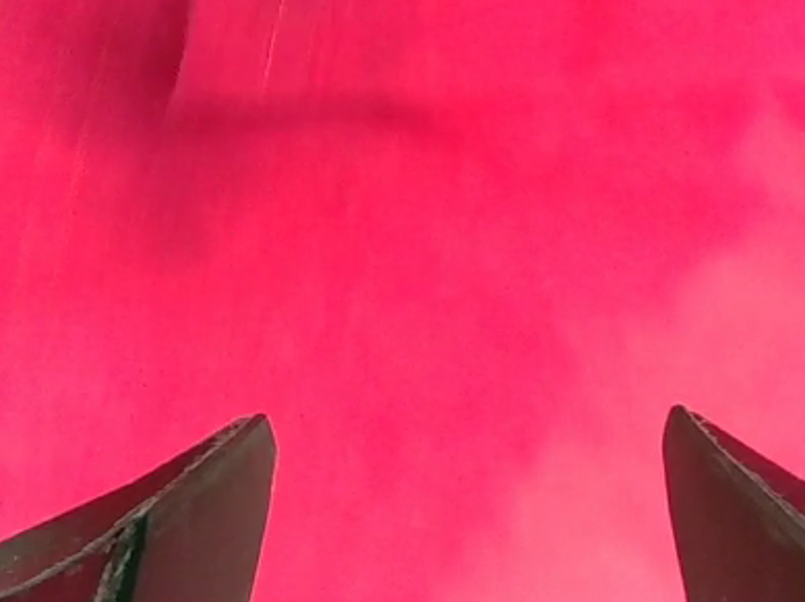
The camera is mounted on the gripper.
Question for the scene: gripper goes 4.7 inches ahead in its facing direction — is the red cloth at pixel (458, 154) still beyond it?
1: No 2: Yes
1
